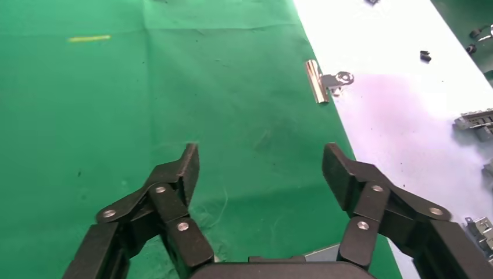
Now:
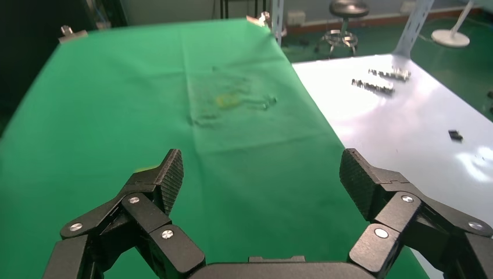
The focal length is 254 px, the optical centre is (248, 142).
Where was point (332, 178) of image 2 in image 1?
[290, 72]
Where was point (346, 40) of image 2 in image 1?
out of view
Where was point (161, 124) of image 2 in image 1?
out of view
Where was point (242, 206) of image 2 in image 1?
[190, 87]
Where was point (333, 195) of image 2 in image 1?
[288, 88]
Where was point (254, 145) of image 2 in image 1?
[213, 27]
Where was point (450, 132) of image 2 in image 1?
[421, 52]
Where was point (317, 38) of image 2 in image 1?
out of view
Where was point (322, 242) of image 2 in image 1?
[267, 129]
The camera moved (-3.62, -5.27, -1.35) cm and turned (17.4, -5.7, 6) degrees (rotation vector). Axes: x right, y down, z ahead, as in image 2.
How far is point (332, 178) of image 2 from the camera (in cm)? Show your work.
Same point in image 1: (290, 72)
Lens distortion: small
With the camera's turn undone = (290, 72) rotated by (-17.4, 5.7, -6) degrees = (311, 145)
Shift in y = 145 − 178 = -33 px
Pixels from centre = 145 − 142 = 3 px
Depth = (focal length × move down − pixels from centre × move ahead) / shift = (254 × (-5.27) − 3 × (-1.35)) / (-33) = (-1338.58 − (-4.05)) / (-33) = -1334.53 / (-33) = 40.4 cm
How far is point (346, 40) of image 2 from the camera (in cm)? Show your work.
Same point in image 1: out of view, so can't triangulate
Estimated depth ≈ 237.3 cm
